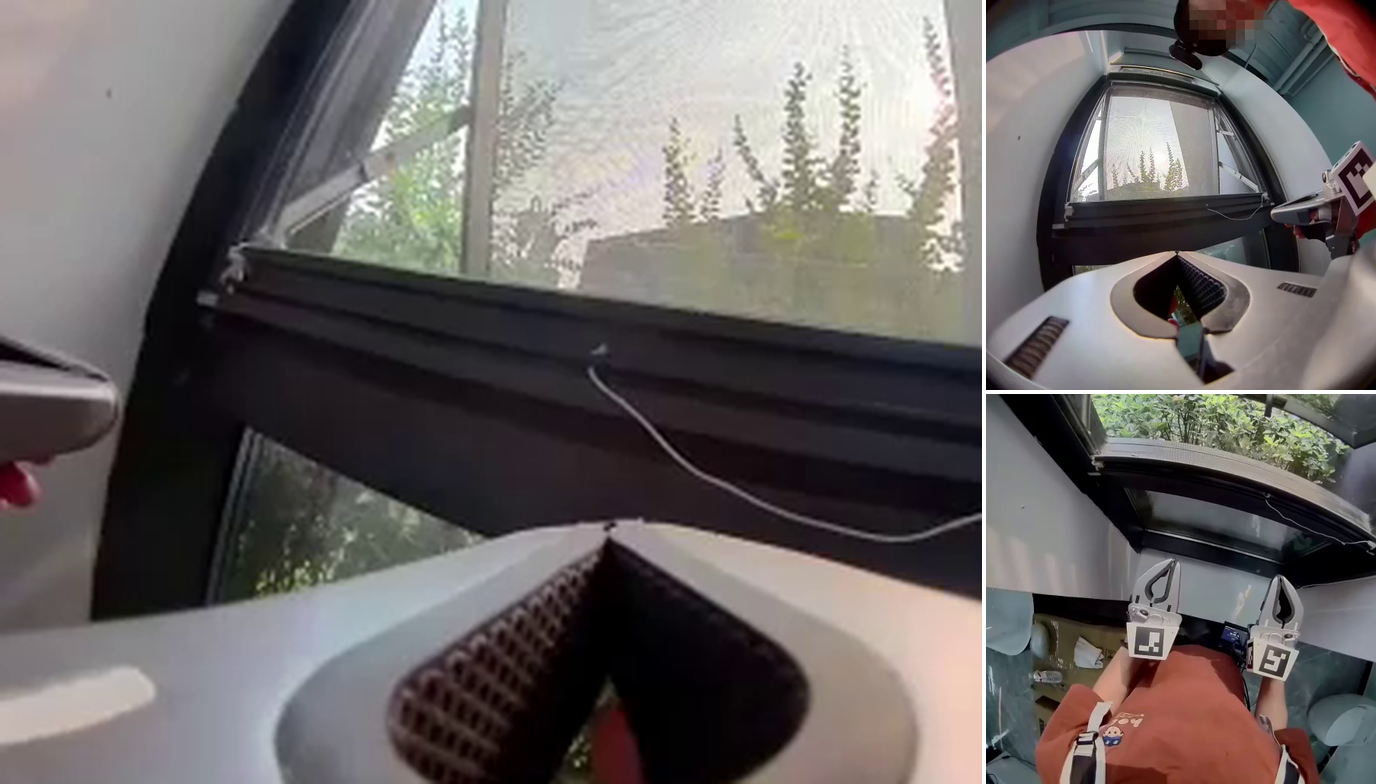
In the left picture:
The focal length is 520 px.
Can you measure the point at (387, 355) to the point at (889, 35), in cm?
58.5 cm

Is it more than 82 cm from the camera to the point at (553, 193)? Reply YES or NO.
NO

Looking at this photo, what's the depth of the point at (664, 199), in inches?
22.3 in

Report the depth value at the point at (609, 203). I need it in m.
0.607 m

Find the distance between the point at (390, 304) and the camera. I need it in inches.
12.8 in

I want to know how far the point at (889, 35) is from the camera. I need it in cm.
37.1 cm

